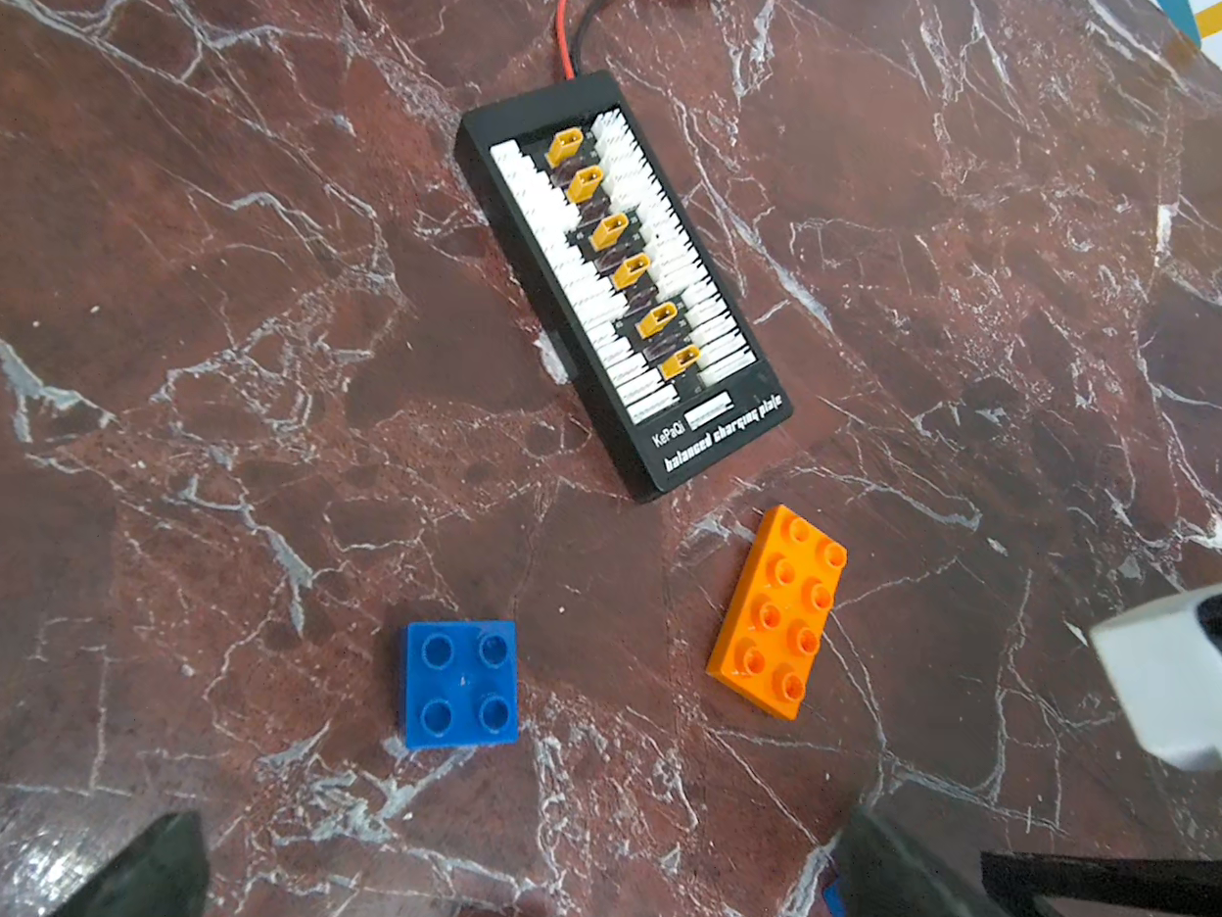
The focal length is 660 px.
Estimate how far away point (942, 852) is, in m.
0.238
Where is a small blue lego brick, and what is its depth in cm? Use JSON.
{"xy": [458, 657], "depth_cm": 18.5}
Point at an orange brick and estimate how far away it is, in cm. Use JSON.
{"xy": [766, 642], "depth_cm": 22.5}
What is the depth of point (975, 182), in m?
0.330
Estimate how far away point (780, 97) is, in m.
0.303
